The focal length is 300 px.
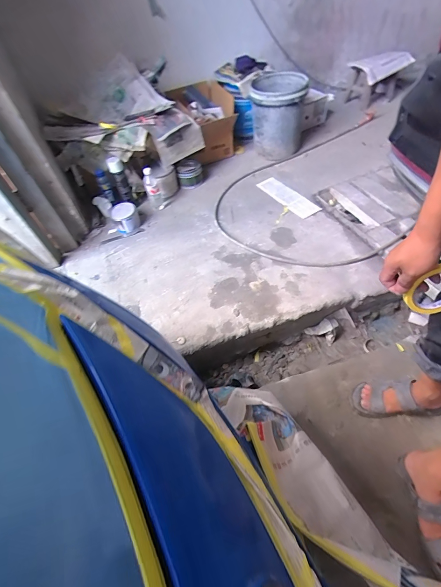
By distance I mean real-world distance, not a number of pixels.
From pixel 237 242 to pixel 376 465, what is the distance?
40.69 inches

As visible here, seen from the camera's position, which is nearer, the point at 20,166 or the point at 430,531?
the point at 430,531

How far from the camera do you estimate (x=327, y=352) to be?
1.267m

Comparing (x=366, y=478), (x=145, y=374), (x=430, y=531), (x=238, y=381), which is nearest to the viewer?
(x=145, y=374)

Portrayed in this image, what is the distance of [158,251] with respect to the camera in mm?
1515

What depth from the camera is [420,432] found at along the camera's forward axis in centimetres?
86.3

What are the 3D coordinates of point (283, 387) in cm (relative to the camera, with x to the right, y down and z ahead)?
(20.7, 31.0, 98.7)

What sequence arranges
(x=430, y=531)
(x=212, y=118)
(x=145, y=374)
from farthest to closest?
(x=212, y=118)
(x=430, y=531)
(x=145, y=374)

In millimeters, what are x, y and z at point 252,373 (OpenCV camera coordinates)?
(136, 333, 1253)

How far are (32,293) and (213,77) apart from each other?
8.696ft

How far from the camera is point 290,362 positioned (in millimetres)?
1264

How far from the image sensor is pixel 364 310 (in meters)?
1.308

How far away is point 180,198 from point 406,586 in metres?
1.751

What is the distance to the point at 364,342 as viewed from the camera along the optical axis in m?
1.275

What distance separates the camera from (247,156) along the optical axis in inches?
85.25

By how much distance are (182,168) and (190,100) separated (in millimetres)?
678

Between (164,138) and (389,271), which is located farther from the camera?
(164,138)

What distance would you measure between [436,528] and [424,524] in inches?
0.89

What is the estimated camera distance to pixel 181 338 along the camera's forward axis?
1.157 m

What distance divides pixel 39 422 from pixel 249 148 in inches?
91.92

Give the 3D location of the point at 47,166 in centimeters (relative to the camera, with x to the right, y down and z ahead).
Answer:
(-74.5, -54.9, 129.4)

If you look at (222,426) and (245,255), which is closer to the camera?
(222,426)

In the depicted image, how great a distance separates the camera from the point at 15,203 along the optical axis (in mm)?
1240
